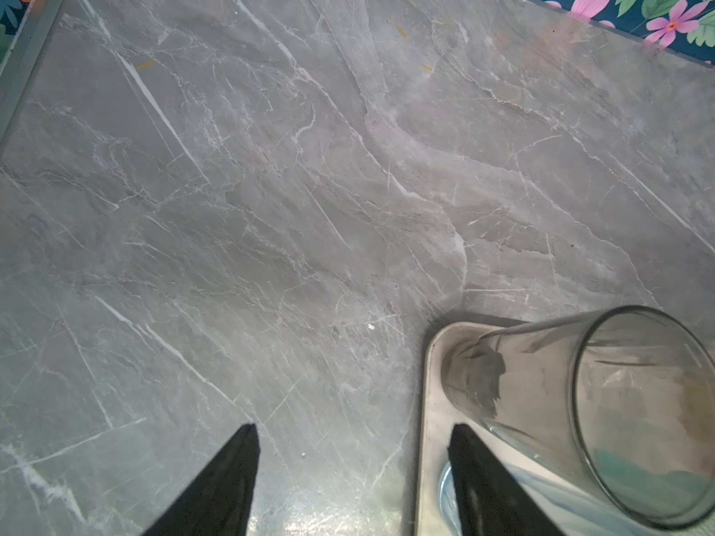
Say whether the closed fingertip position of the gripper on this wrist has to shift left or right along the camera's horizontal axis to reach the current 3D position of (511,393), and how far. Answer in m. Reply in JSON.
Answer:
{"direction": "right", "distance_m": 0.084}

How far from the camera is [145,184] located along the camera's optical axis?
0.243m

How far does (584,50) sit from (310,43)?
342 mm

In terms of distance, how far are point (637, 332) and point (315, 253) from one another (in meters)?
0.211

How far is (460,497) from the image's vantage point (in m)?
0.086

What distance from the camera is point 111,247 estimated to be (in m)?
0.229

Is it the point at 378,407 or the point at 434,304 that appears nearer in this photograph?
the point at 378,407

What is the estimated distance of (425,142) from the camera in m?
0.304

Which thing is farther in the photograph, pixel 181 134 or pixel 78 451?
pixel 181 134

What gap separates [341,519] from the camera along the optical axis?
222 mm

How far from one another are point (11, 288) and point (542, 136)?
0.491 metres

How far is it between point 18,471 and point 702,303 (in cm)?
62.2

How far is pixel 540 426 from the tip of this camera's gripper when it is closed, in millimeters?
97

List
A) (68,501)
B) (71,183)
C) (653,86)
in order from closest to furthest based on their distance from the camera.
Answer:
(68,501)
(71,183)
(653,86)

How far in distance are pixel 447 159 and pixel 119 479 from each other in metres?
0.360

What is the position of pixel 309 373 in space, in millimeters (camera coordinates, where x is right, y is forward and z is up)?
(-39, 238, -78)

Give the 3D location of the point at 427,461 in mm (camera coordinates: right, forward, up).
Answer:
(56, 238, -144)

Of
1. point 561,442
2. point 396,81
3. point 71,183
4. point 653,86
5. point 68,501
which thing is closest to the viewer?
point 561,442

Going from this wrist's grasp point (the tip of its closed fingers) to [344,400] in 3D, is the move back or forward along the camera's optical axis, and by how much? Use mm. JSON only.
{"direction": "forward", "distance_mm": 145}

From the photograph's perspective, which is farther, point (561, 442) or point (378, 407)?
point (378, 407)

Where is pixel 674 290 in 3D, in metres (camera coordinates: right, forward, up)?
(0.345, 0.328, -0.023)

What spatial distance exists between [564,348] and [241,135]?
27.7 cm

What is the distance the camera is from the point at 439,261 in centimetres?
28.0

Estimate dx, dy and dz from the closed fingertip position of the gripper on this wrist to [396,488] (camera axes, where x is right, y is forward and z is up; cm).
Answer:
(3.1, 14.0, -10.9)

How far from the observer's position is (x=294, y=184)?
0.879 ft

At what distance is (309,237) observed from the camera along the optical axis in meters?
0.261

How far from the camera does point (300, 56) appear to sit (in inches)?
11.65
